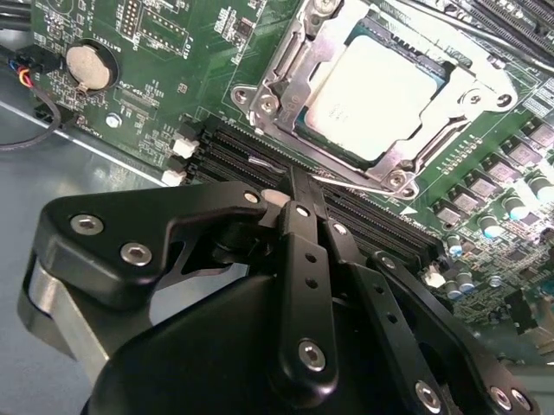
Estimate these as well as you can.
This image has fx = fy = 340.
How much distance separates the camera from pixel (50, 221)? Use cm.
about 6.9cm

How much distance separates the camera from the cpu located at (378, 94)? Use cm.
about 13.8cm

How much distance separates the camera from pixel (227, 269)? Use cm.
about 11.4cm

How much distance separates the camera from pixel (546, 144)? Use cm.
about 14.1cm

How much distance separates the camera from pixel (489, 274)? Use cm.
about 20.0cm

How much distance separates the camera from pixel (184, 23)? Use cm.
about 14.1cm

